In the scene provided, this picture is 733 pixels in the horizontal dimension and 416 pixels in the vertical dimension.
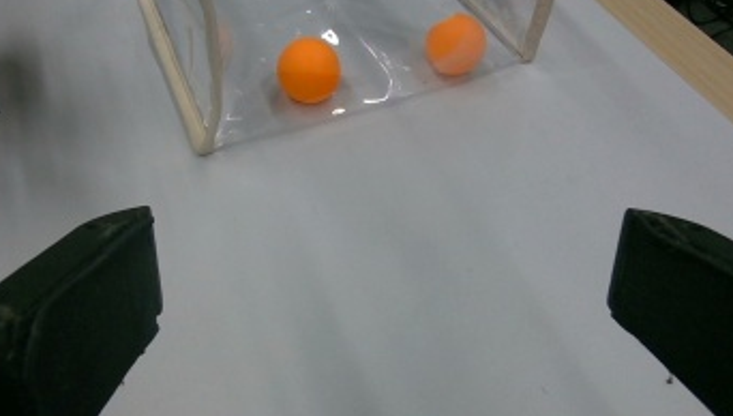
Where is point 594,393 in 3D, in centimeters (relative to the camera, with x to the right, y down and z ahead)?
(10.8, 8.8, 22.8)

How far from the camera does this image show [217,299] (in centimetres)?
22.9

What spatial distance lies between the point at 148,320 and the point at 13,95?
28.5 centimetres

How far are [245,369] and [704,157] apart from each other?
314mm

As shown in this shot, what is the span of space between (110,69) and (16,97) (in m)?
0.06

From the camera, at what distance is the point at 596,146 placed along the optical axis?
30.9cm

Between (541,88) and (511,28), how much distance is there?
0.06 meters

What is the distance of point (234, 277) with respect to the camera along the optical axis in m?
0.23

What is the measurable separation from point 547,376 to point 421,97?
184 millimetres

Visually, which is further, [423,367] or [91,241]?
[423,367]

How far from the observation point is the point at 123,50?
0.31 meters

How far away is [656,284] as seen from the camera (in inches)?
3.17

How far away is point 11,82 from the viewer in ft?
0.93

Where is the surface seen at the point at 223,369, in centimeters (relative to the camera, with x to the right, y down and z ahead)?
(-6.6, 7.5, 21.3)

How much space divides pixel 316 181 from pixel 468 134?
10.5 cm

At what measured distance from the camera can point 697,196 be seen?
0.973ft

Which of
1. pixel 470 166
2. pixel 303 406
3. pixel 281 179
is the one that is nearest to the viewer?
pixel 303 406

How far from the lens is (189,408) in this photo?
0.20m

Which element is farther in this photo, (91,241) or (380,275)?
(380,275)

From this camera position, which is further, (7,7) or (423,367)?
(7,7)

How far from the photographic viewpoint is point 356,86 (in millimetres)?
312

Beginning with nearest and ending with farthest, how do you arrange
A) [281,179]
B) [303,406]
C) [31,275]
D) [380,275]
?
1. [31,275]
2. [303,406]
3. [380,275]
4. [281,179]

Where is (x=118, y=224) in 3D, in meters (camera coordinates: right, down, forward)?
(-0.040, 0.003, 0.074)
